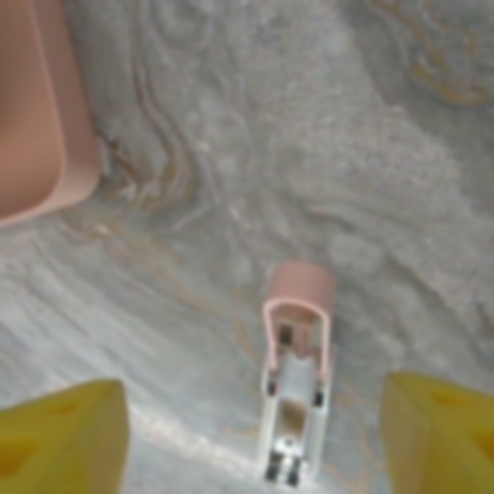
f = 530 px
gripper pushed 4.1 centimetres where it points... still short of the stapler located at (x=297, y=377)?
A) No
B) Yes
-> B
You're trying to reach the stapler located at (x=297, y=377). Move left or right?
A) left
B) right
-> B
